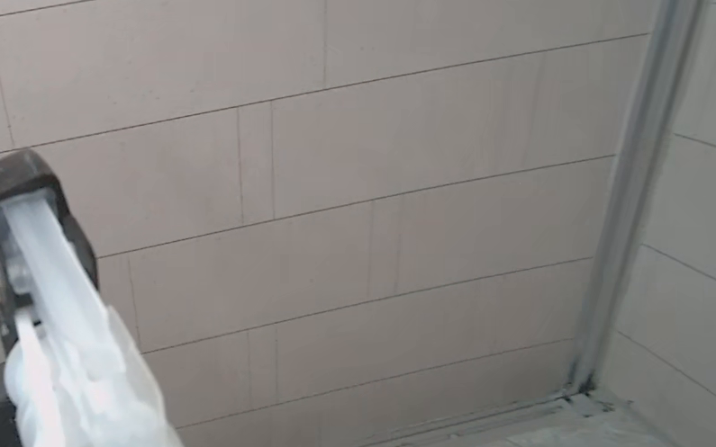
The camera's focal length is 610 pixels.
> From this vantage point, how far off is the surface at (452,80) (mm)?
Around 741mm.
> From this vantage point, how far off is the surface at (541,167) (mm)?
Around 845mm.
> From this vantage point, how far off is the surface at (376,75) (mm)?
Around 695mm.
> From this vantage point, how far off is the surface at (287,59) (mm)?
Around 639mm.
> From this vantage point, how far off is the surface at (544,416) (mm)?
Around 928mm.
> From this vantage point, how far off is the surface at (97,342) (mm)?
Around 78mm.
